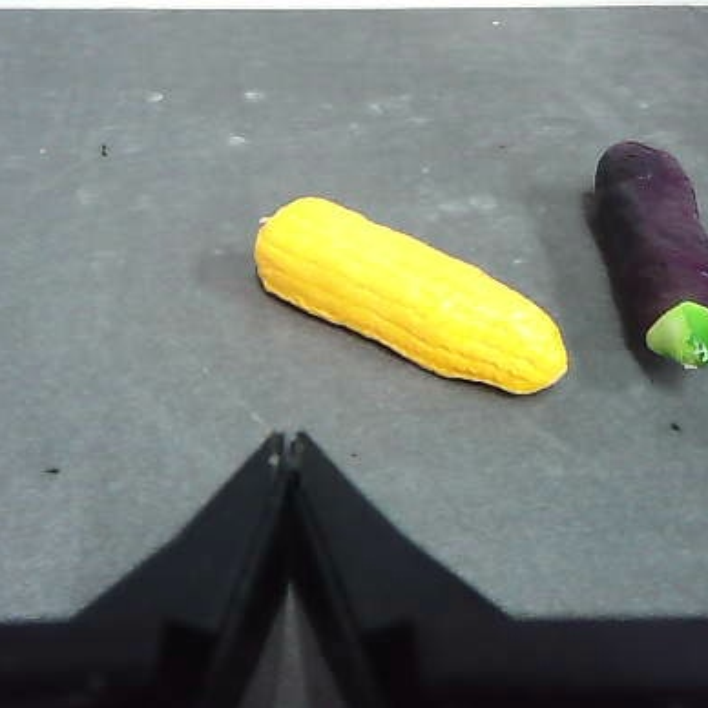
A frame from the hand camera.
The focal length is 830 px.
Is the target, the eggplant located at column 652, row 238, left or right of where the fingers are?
right
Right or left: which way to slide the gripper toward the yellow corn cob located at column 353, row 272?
right
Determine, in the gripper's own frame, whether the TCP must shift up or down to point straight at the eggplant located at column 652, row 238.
down
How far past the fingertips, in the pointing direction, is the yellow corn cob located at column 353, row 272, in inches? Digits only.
7.4
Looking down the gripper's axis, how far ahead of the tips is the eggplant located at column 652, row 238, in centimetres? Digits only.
22.2
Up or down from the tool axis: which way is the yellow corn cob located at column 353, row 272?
down
